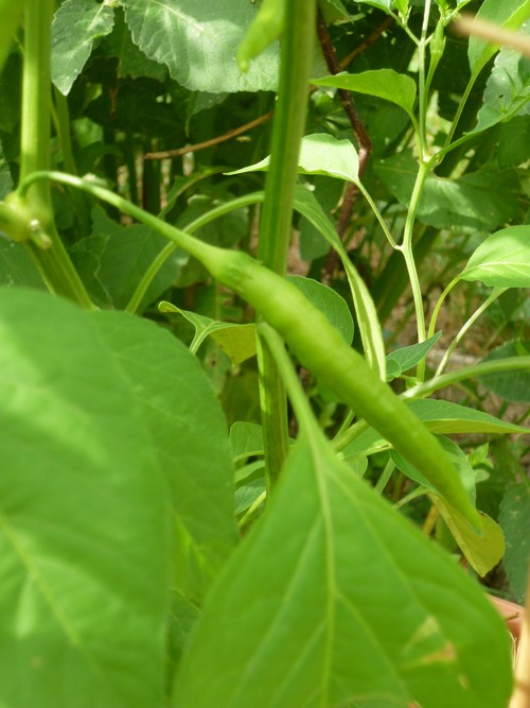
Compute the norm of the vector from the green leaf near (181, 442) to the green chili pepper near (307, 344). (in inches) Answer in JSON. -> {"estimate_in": 1.2}
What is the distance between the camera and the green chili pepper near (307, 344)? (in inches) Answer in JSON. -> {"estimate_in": 8.5}
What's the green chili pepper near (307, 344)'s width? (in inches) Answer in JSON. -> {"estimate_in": 0.3}
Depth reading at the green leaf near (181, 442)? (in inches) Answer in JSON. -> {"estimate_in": 8.6}
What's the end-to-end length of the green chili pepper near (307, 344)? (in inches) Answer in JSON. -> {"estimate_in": 4.1}
